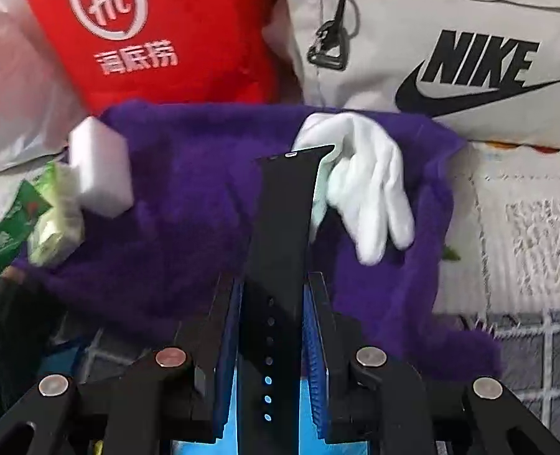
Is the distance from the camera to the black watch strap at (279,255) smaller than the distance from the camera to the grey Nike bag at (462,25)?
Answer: Yes.
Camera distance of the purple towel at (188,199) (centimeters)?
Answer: 31.4 centimeters.
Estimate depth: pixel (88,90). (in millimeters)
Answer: 376 millimeters.
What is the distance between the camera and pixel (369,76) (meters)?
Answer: 0.272 meters.
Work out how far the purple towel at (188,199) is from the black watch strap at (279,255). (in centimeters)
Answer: 20.5 centimeters.
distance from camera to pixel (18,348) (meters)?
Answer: 0.226 meters.
